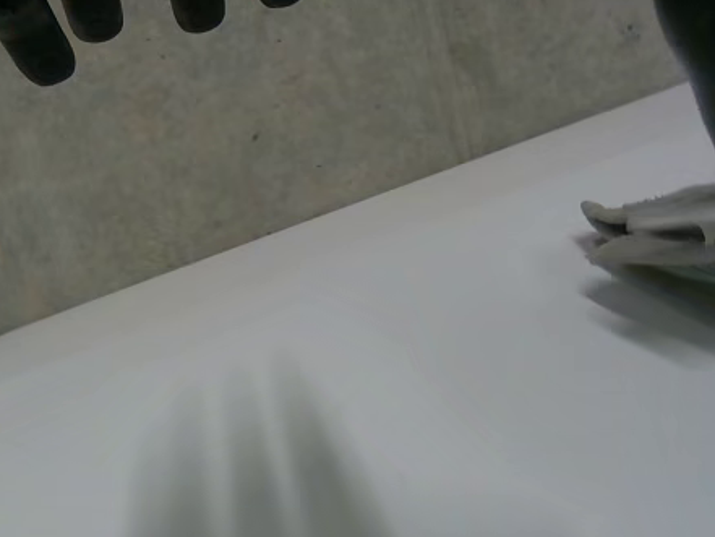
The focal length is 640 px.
Depth-wise, the spot at pixel [599, 484] or the spot at pixel [524, 98]: which comes first? Reply in plain English. The spot at pixel [599, 484] is closer to the camera.
Depth-wise, the spot at pixel [294, 200] or the spot at pixel [552, 482]: which comes first? Reply in plain English. The spot at pixel [552, 482] is closer to the camera.
Depth-wise, the spot at pixel [162, 44] or the spot at pixel [483, 278]: which comes first? Reply in plain English. The spot at pixel [483, 278] is closer to the camera.
camera to the spot at pixel [64, 107] distance pls
Reply in plain English. It's roughly 58.4 cm from the lens.
In three-dimensional space, how far apart are the spot at pixel [64, 107] and the spot at pixel [524, 98]? Reply in plain English. I get 47.5 cm.
